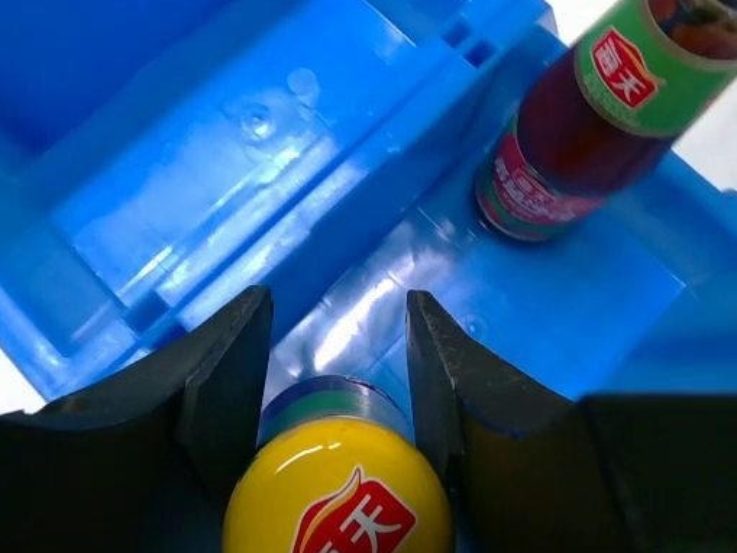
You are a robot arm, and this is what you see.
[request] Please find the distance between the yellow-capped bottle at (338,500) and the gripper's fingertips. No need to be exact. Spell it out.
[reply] seventy-three millimetres
